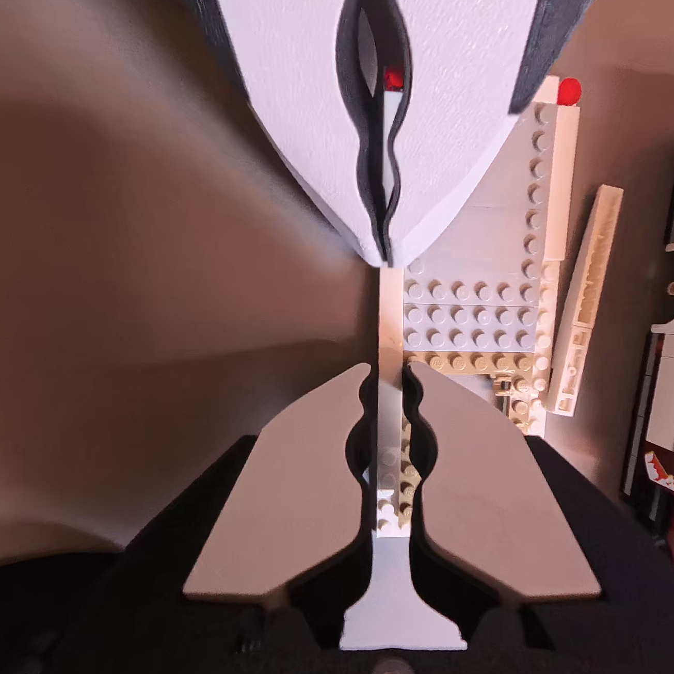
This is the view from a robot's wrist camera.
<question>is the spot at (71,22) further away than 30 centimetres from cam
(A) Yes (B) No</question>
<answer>(B) No</answer>
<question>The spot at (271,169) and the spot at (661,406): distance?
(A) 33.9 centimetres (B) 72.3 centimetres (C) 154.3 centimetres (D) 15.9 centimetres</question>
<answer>(D) 15.9 centimetres</answer>
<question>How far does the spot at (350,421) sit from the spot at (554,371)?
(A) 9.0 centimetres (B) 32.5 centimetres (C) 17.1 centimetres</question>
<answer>(A) 9.0 centimetres</answer>
